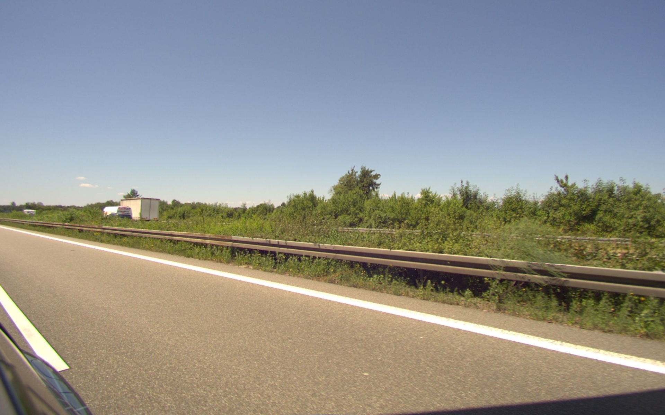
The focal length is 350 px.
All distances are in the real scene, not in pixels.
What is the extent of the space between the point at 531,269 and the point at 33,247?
1867 centimetres

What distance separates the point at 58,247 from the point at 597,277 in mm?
18212

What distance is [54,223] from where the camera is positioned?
25.6 m

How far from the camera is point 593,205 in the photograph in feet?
85.3

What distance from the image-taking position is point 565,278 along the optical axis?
15.6 feet

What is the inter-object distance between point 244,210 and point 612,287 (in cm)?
5670

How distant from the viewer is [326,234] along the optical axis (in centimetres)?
965

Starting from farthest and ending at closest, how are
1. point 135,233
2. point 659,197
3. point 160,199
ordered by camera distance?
1. point 160,199
2. point 659,197
3. point 135,233

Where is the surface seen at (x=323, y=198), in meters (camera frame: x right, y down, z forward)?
(-0.52, -0.95, 44.24)

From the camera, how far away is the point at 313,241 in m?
8.50

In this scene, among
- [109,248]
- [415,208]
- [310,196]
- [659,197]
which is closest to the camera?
[109,248]

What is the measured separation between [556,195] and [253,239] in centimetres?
2837

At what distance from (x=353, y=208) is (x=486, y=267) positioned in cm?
3339

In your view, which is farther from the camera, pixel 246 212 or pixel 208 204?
pixel 208 204

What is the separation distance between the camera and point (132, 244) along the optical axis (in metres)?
14.8

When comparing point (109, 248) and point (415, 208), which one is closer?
point (109, 248)

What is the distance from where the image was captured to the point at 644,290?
13.9ft

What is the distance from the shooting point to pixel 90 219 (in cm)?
2315

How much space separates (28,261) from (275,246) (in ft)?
26.6

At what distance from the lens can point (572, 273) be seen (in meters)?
4.76

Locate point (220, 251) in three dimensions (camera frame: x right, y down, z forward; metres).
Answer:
(-3.47, 1.43, 11.22)

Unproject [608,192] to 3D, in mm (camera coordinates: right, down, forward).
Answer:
(21253, -1004, 26112)

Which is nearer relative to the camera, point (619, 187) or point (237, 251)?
point (237, 251)
